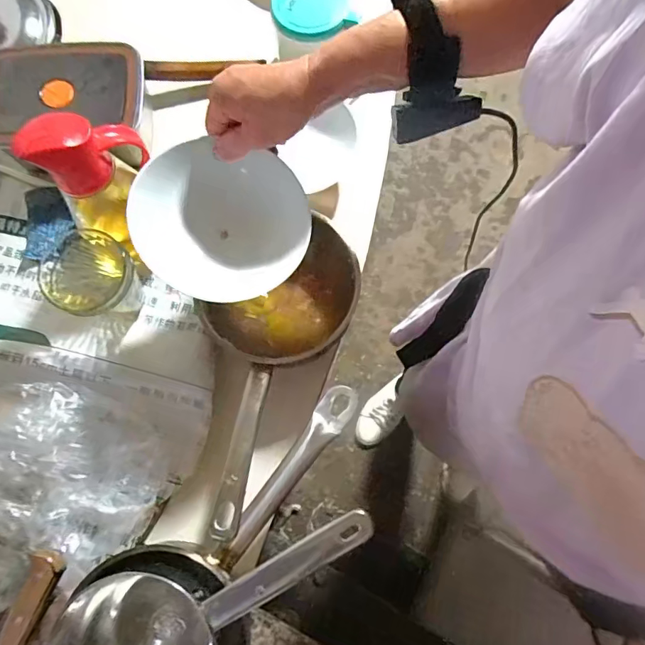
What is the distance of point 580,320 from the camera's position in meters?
0.187

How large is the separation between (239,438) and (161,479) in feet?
0.361

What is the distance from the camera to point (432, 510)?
117.3 cm

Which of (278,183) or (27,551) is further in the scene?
(27,551)

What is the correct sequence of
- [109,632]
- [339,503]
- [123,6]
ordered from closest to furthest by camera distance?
1. [109,632]
2. [123,6]
3. [339,503]

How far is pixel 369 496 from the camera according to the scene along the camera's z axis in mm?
1180

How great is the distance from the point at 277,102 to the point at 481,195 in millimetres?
1165

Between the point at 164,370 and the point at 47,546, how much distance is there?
19.8cm

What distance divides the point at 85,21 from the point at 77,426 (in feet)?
1.992

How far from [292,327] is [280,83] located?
10.03 inches

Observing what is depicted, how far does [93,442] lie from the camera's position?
47.8cm

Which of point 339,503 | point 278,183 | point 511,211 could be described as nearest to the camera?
point 278,183

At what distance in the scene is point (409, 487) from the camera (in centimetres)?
118.3

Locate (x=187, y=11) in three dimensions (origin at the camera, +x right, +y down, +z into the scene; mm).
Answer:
(-208, -480, 721)

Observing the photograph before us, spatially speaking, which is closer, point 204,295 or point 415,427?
point 204,295

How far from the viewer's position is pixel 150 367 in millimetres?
493

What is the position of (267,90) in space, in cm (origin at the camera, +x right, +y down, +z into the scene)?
(-4.2, -17.5, 35.4)

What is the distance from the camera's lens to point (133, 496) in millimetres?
463

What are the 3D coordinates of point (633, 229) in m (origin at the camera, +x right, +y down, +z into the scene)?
(0.109, -0.033, 0.164)

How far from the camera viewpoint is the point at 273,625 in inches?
18.64

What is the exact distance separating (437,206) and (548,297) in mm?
1257

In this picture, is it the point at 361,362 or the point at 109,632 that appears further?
the point at 361,362

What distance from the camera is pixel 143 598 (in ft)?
1.535
